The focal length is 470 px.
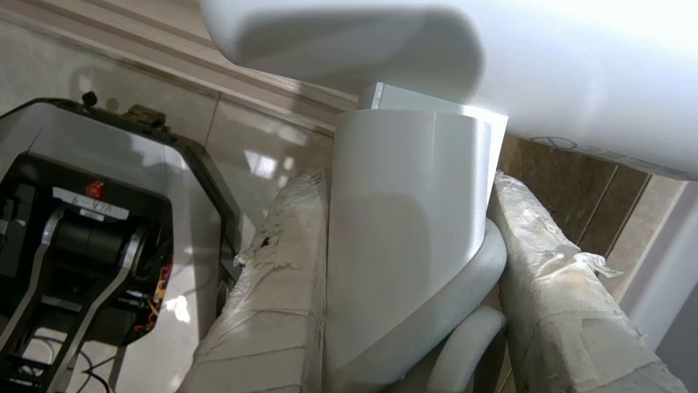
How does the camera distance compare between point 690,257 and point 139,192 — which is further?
point 139,192

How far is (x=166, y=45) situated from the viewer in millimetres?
917

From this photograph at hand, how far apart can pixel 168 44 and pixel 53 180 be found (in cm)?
32.7

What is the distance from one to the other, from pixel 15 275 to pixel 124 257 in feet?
0.595

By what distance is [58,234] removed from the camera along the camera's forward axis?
0.835 m

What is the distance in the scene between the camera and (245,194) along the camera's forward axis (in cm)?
102.1

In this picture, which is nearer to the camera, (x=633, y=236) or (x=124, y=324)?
(x=633, y=236)

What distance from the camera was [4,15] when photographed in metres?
0.885

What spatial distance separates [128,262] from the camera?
2.820ft

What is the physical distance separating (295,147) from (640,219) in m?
0.690

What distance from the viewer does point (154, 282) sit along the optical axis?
890mm

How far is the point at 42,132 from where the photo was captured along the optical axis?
767 millimetres

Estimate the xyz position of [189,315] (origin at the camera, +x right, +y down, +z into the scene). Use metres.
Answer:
(-0.302, 0.226, 0.889)

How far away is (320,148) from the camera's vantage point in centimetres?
101.0

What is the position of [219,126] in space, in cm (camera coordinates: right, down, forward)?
(-26.4, -14.3, 97.4)

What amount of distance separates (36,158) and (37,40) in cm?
27.2

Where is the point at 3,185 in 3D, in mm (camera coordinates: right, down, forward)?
(-564, -17, 785)

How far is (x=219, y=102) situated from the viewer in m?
0.961

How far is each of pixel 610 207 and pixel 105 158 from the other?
2.468 ft

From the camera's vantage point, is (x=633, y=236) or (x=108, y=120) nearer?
(x=633, y=236)

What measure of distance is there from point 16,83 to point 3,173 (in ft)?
0.783
